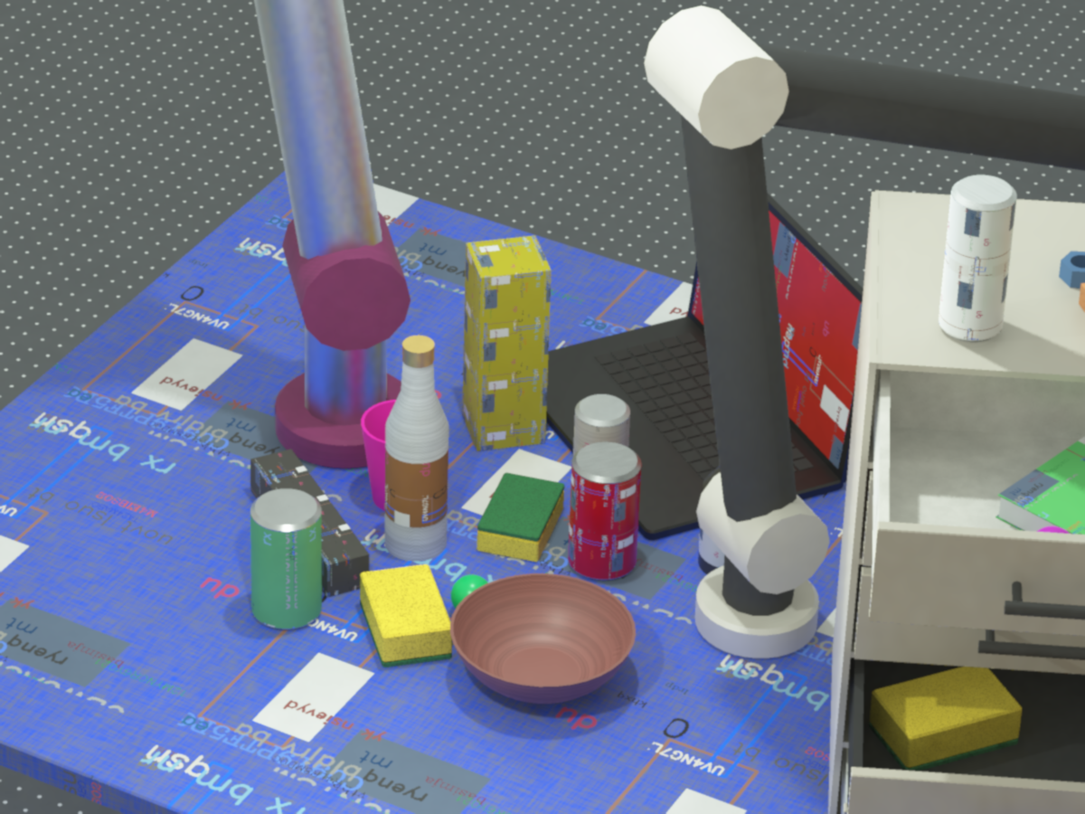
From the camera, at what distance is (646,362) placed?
14.105 ft

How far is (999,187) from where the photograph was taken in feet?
11.156

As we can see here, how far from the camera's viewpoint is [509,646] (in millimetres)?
3913

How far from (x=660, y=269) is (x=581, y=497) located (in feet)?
6.204

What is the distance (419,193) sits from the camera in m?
5.975

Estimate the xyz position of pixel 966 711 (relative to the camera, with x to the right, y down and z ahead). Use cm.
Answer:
(36.6, 26.3, 362.1)

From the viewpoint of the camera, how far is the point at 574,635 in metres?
3.919

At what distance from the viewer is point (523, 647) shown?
3.914 metres

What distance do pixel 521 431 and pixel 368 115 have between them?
203.5cm

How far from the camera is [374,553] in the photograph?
13.239ft

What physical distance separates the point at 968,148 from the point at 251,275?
38.83 inches

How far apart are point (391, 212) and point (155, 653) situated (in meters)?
0.810

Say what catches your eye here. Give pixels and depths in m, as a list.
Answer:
- can [604, 511]: 3.959 m
- bottle [417, 460]: 3.961 m

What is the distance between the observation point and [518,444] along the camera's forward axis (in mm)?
4188

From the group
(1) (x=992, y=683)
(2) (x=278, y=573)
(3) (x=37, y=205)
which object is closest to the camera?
(1) (x=992, y=683)

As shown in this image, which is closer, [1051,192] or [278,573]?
[278,573]

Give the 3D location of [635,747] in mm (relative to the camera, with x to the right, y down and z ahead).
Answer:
(84, 309, 3804)

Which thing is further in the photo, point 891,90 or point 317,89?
point 317,89
